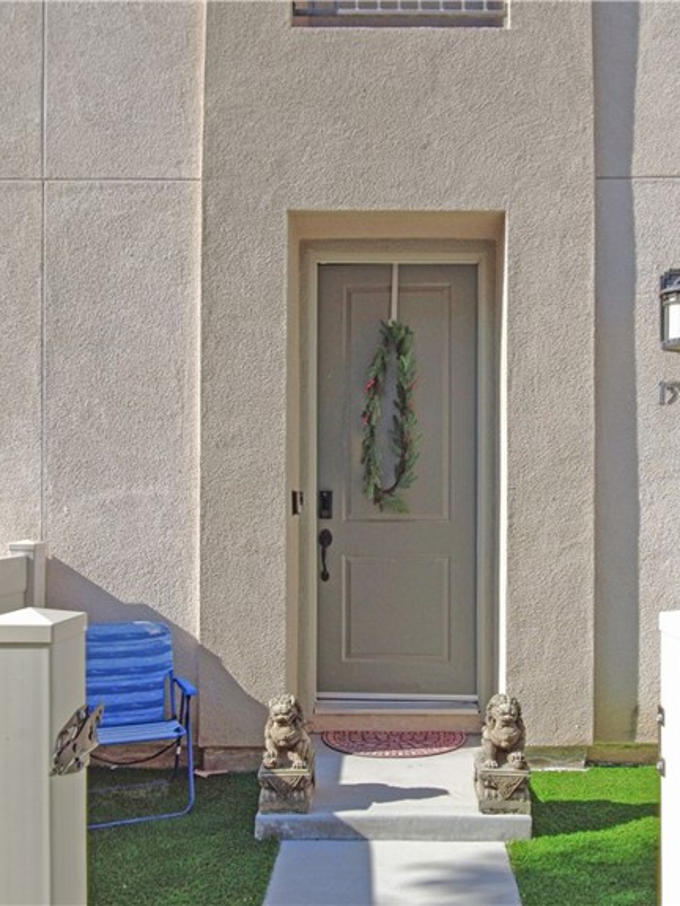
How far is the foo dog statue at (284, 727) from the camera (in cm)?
409.4
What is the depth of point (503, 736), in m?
4.078
